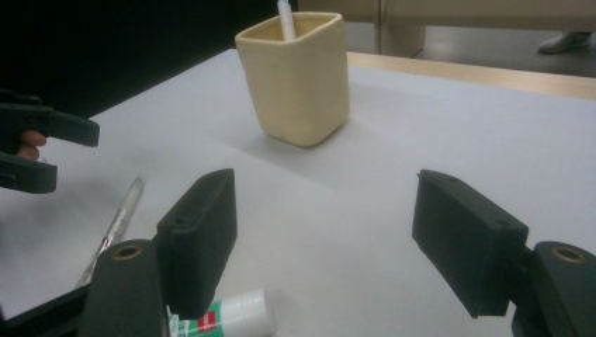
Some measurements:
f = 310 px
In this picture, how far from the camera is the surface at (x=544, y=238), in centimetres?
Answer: Approximately 19.9 centimetres
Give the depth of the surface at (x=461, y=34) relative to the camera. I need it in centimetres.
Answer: Approximately 224.7 centimetres
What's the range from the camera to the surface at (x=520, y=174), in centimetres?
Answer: Approximately 24.4 centimetres
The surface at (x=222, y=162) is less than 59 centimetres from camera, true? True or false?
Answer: True
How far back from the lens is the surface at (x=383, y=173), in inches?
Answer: Approximately 10.7 inches
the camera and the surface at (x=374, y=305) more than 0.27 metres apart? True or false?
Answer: False
